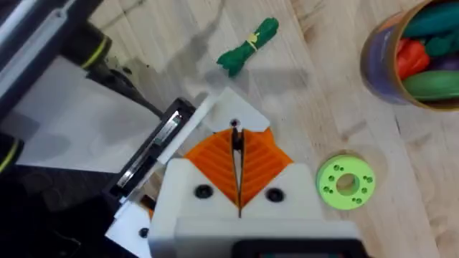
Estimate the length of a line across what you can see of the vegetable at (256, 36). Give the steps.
True span ≈ 9.8 cm
Endpoints: (225, 68), (275, 18)
Span in the image = √((275 − 225)² + (68 − 18)²) = 71 px
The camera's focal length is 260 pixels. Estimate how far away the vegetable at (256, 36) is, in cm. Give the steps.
Distance from the camera = focal length × true span / span in the image = 260 × 9.8 / 71 = 35.9 cm
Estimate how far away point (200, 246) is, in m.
0.099
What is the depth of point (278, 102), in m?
0.407
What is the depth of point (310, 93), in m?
0.405
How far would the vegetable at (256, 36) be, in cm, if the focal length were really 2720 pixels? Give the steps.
Distance from the camera = focal length × true span / span in the image = 2720 × 9.8 / 71 = 375.4 cm
